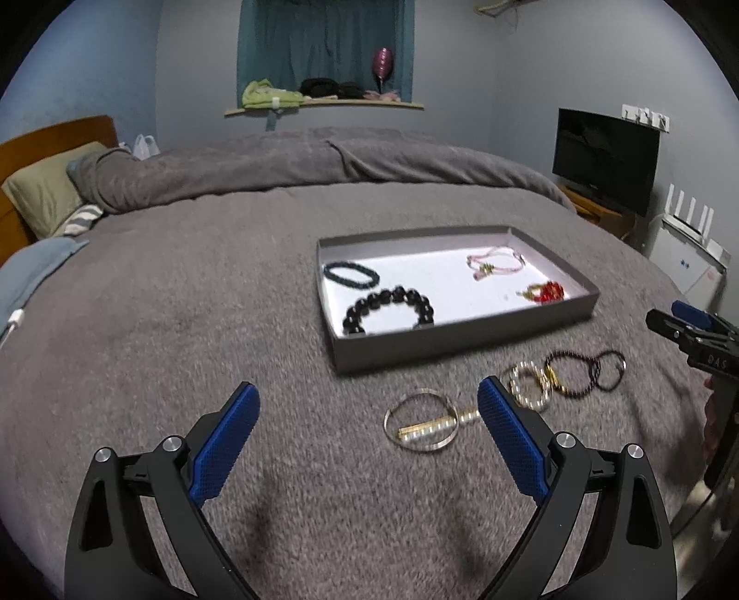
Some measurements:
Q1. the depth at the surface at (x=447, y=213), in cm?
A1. 53.7

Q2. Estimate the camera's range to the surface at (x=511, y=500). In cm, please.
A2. 12.9

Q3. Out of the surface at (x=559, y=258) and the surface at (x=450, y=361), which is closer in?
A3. surface at (x=450, y=361)

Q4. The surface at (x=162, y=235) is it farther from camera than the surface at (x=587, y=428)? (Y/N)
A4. Y.

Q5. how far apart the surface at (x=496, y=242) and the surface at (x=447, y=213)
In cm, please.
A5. 17.1

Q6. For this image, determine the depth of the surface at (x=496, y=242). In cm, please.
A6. 39.4

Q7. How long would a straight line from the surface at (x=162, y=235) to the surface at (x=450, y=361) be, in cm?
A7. 60.9

